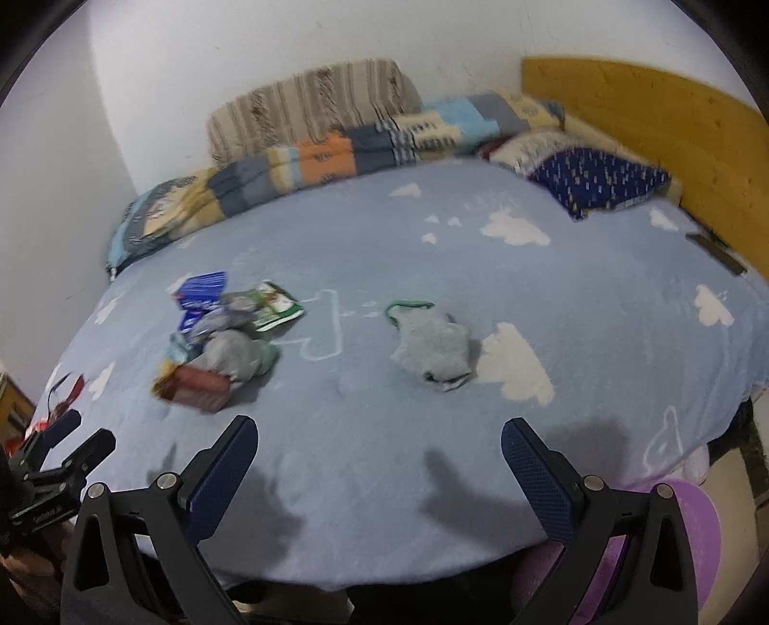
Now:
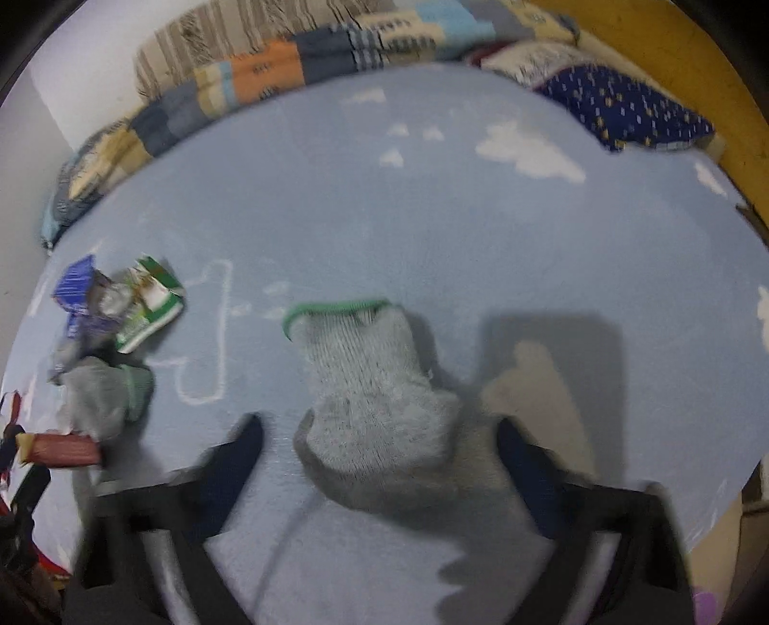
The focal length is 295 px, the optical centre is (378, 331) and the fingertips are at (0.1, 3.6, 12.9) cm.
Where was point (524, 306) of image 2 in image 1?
[504, 308]
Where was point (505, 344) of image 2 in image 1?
[493, 324]
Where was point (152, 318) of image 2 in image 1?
[281, 315]
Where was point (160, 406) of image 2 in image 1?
[285, 364]
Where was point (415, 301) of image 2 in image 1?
[448, 309]
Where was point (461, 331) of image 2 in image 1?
[471, 320]
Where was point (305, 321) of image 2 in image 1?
[397, 308]
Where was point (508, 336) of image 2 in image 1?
[495, 321]
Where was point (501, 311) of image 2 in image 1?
[494, 312]
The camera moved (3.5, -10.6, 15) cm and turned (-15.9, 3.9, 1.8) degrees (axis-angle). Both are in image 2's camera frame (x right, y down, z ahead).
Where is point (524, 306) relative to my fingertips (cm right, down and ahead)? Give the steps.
In image 1: (504, 308)
Lens distortion: small
With the camera's turn undone = (504, 308) rotated by (15.9, -3.9, -1.8) degrees = (486, 219)
Parallax in y = 219 - 306 = -87 px
Pixels from centre = 219 - 331 = -112 px
Depth = (focal length * move down - pixels from centre * move ahead) / parallax = (295 * (-10.6) - (-112) * 15) / (-87) = (-3127 - (-1680)) / (-87) = -1447 / (-87) = 16.6 cm
Right of the camera ~ 8.9 cm
Down from the camera ~ -1.6 cm
Offset = (right, down, depth) - fingertips = (8.9, -1.6, 16.6) - (0.1, 3.6, 12.9) = (8.8, -5.2, 3.7) cm
Would closing now pinch that exact spot? no
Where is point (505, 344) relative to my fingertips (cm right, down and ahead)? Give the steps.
In image 1: (493, 324)
Lens distortion: small
With the camera's turn undone = (493, 324) rotated by (15.9, -3.9, -1.8) degrees = (474, 237)
Parallax in y = 237 - 344 = -107 px
Pixels from centre = 237 - 331 = -94 px
Depth = (focal length * move down - pixels from centre * move ahead) / parallax = (295 * (-10.6) - (-94) * 15) / (-107) = (-3127 - (-1410)) / (-107) = -1717 / (-107) = 16.0 cm
Right of the camera ~ 7.4 cm
Down from the camera ~ 0.8 cm
Offset = (right, down, depth) - fingertips = (7.4, 0.8, 16.0) - (0.1, 3.6, 12.9) = (7.3, -2.8, 3.1) cm
Would closing now pinch that exact spot? no
